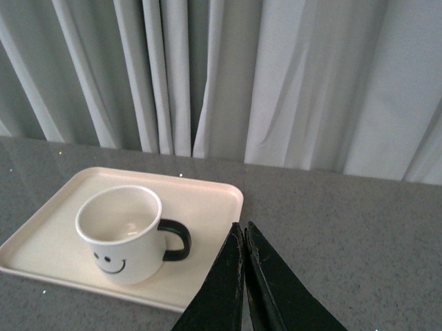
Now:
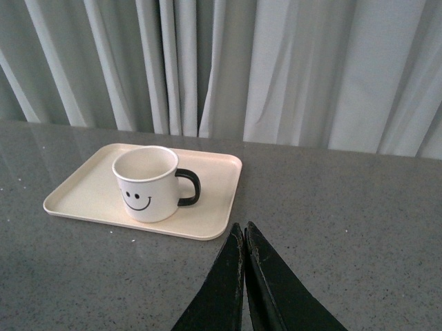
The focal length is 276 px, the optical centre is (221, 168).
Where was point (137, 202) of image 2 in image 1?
[109, 265]
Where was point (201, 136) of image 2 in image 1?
[195, 156]
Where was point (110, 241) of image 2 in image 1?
[75, 312]
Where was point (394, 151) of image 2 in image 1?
[424, 179]
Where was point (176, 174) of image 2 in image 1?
[159, 228]
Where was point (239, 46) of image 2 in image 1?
[241, 54]
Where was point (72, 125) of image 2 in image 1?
[48, 140]
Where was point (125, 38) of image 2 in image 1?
[103, 42]
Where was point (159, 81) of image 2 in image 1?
[145, 93]
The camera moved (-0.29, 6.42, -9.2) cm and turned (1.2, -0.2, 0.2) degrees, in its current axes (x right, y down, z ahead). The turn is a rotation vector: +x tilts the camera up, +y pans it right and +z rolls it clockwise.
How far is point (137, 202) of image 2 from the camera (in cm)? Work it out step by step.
In image 1: (109, 265)
Lens distortion: small
Corrected for the turn = (109, 265) rotated by (-1.2, 0.2, -0.2) degrees = (110, 272)
Disparity in y = 272 - 202 = 70 px
Pixels from centre = 272 - 168 = 104 px
Depth = (focal length × move down - pixels from centre × move ahead) / disparity = (276 × 6.42 - 104 × (-9.2)) / 70 = (1771.92 - (-956.8)) / 70 = 2728.72 / 70 = 39.0 cm
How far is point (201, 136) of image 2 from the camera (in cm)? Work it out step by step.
In image 1: (195, 156)
Lens distortion: small
Corrected for the turn = (195, 156) rotated by (-1.2, 0.2, -0.2) degrees = (196, 162)
Disparity in y = 162 - 136 = 26 px
Pixels from centre = 162 - 168 = -6 px
Depth = (focal length × move down - pixels from centre × move ahead) / disparity = (276 × 6.42 - (-6) × (-9.2)) / 26 = (1771.92 - 55.2) / 26 = 1716.72 / 26 = 66.0 cm
